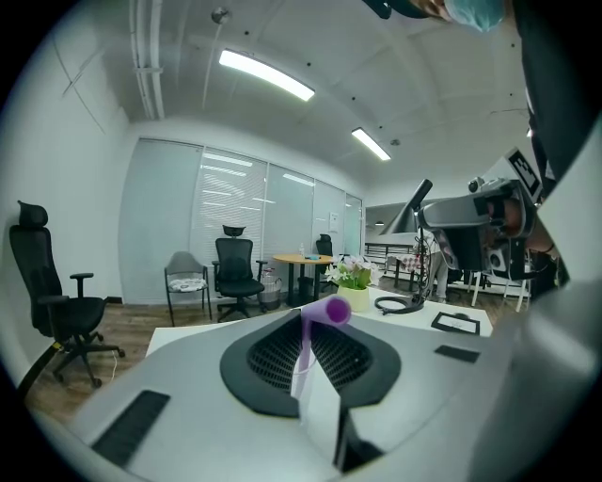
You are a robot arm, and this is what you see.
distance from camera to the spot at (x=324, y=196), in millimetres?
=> 3200 millimetres
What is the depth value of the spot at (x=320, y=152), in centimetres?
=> 308.9 centimetres
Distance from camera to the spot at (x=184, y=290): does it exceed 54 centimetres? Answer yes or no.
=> yes
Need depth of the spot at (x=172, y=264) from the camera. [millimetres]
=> 1356 millimetres
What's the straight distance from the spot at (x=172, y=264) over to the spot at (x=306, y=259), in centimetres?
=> 173.4 centimetres
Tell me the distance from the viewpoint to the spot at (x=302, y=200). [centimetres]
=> 282.3 centimetres
